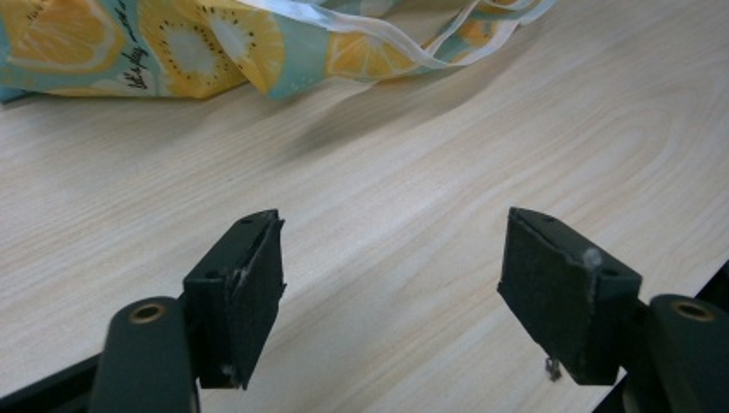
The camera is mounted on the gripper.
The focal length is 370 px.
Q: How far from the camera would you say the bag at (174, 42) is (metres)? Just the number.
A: 0.140
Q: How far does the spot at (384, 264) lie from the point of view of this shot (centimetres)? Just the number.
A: 13.8
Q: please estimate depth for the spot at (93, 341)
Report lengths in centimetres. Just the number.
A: 11.6
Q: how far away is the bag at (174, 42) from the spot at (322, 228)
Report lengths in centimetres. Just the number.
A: 9.0
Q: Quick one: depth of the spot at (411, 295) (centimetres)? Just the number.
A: 13.4
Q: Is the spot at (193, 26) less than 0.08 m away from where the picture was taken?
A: No
